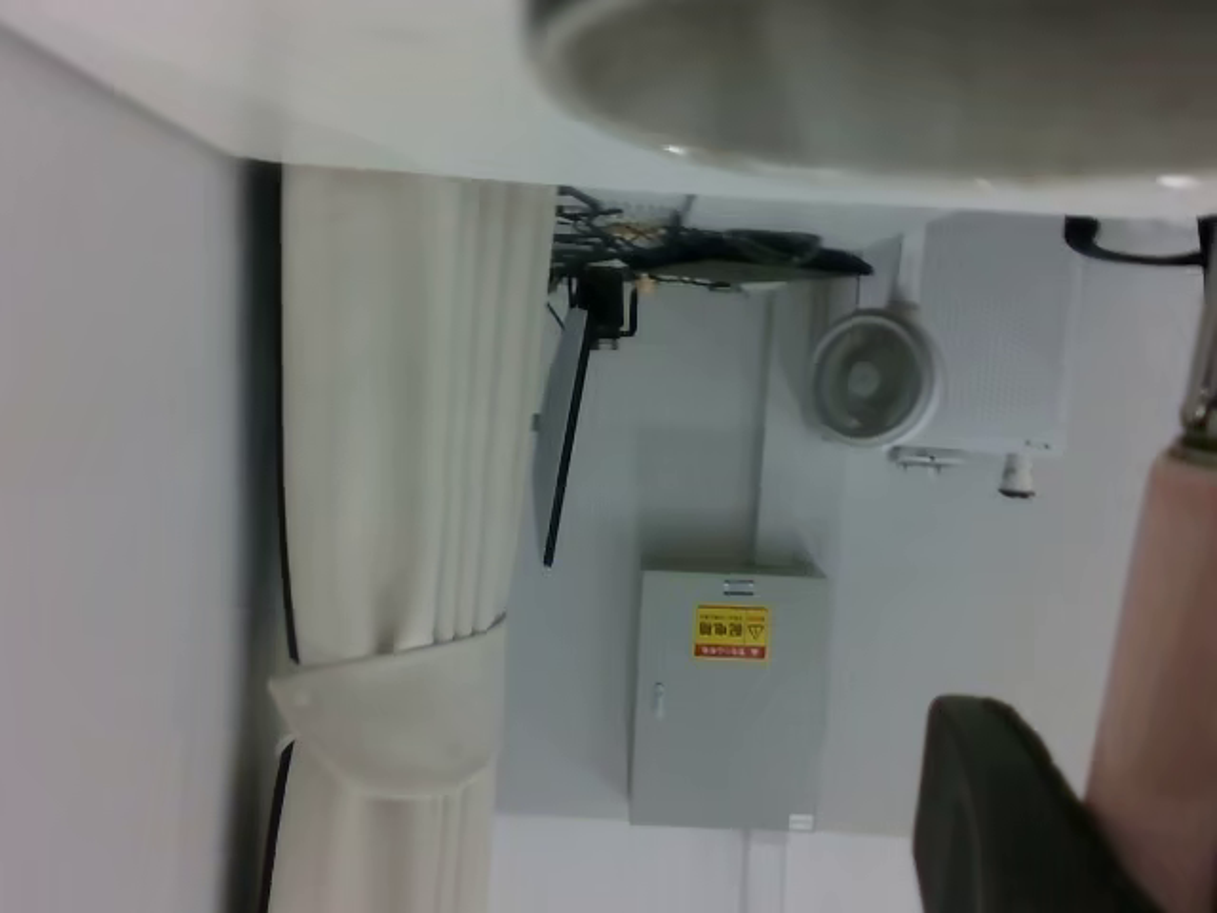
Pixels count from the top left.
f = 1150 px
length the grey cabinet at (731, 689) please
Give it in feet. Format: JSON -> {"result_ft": 2.8}
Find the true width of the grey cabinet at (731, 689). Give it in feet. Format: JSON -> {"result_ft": 1.9}
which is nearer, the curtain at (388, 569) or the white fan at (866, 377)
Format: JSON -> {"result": "curtain"}
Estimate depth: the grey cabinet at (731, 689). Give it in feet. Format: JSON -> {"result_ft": 11.7}
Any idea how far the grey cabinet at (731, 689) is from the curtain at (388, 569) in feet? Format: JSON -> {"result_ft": 9.4}
